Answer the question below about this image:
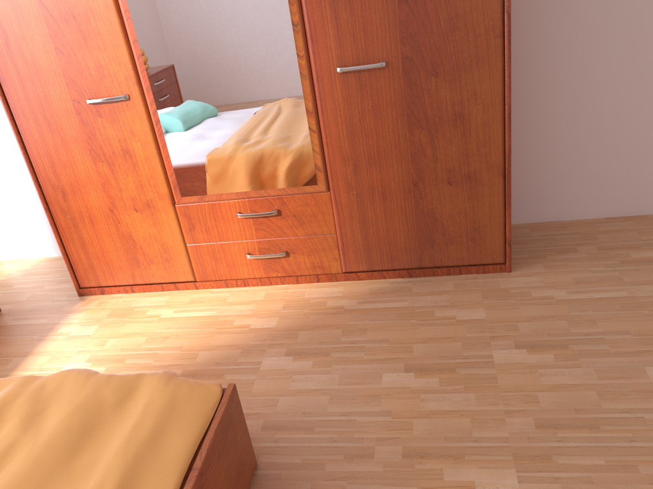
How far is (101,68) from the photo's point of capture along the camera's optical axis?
221 centimetres

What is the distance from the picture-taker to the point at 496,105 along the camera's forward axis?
2.06 meters

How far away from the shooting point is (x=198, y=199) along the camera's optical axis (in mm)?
2411

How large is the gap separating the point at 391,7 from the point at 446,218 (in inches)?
32.9

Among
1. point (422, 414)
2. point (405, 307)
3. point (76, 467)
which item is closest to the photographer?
point (76, 467)

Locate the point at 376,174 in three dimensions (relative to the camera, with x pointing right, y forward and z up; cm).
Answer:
(20, 225, 28)

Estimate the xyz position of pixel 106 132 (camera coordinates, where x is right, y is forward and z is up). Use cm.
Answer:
(-90, 233, 46)

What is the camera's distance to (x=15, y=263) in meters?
3.21

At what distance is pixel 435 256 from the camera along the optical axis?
7.81 ft

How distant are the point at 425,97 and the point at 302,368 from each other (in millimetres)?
1083

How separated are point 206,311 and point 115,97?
0.95 meters

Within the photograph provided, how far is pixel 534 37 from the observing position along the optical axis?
2.37 metres

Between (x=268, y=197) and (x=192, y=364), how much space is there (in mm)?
740

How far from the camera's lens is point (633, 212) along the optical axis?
265 centimetres

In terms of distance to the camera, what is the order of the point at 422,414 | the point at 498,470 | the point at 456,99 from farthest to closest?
the point at 456,99
the point at 422,414
the point at 498,470

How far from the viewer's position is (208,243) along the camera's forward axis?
2.51m

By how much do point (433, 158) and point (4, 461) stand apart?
168 cm

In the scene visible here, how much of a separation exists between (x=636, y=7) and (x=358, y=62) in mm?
1180

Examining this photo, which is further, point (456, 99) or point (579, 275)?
point (579, 275)

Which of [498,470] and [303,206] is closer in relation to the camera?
[498,470]

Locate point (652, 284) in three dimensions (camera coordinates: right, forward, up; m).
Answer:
(1.23, 2.14, -0.15)

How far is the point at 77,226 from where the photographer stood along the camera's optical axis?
101 inches

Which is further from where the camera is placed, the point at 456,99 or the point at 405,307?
the point at 405,307
